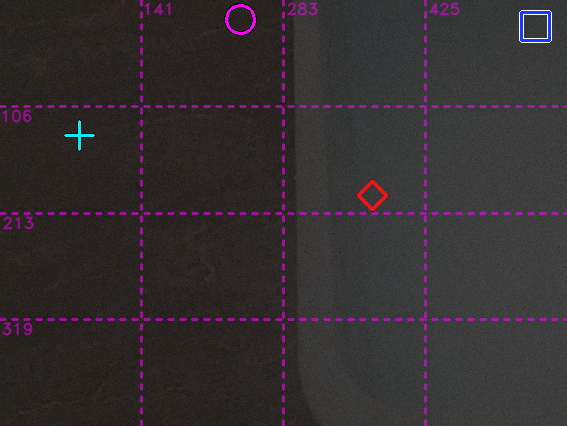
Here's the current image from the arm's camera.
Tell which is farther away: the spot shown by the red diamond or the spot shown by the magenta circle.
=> the spot shown by the magenta circle
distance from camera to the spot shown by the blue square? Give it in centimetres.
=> about 26.6cm
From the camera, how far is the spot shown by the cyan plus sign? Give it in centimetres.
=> about 26.2cm
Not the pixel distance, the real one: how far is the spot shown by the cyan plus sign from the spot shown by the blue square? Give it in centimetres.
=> about 18.2cm
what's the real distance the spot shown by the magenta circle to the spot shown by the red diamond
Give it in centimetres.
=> about 12.5cm
